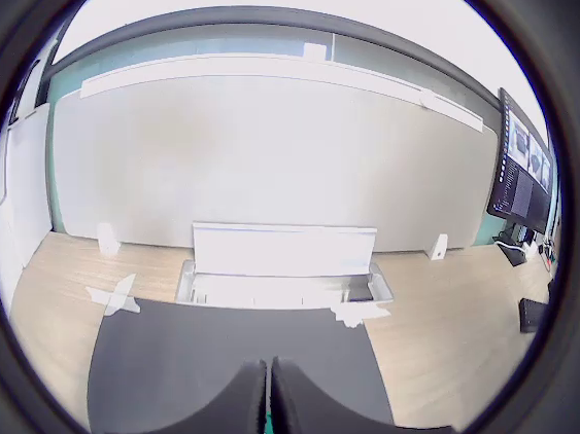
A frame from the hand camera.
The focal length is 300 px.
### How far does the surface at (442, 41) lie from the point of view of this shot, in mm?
362 mm or so.

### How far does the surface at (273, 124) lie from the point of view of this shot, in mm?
403 mm or so.

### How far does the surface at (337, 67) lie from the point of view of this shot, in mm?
371 mm or so.

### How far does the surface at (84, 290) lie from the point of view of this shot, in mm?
347 mm or so.

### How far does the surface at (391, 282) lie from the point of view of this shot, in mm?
486 mm or so.

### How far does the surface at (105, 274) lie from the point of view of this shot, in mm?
400 mm or so.

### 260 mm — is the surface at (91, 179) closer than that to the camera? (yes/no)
No

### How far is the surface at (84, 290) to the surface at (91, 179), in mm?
My estimate is 202 mm.

